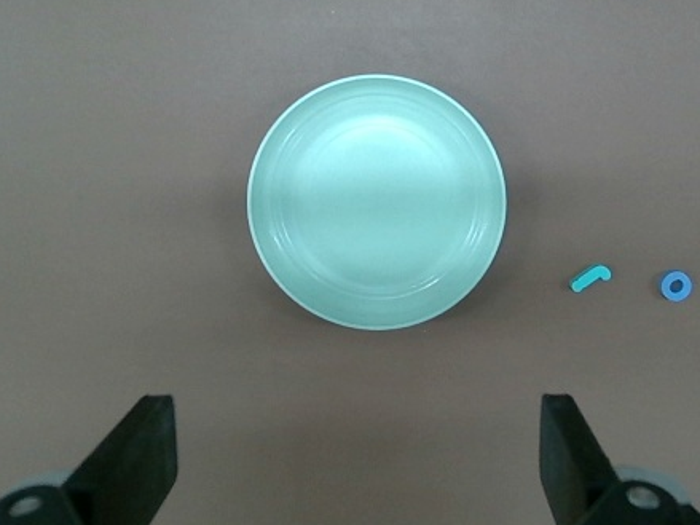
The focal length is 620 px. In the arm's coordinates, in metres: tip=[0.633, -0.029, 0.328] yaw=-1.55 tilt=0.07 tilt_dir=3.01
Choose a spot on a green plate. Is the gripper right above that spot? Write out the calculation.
Green plate: at (378, 198)
Where the gripper would land: (390, 188)
Error right in the picture ≈ -0.009 m
Error up in the picture ≈ -0.008 m
Picture right, in the arm's axes = (cos(yaw), sin(yaw)) = (cos(-1.55), sin(-1.55)) = (0.021, -1.000)
Picture up, in the arm's axes = (-sin(yaw), cos(yaw)) = (1.000, 0.021)
Move = error right · picture right + error up · picture up = -0.009 · (0.021, -1.000) + (-0.008) · (1.000, 0.021) = (-0.008, 0.009) m
Goal = tip + move = (0.633, -0.029) + (-0.008, 0.009) = (0.625, -0.020) m
Distance to move = √((-0.008)² + 0.009²) = 0.012 m
Lined up (within 0.02 m)? 0.012 < 0.02, so yes
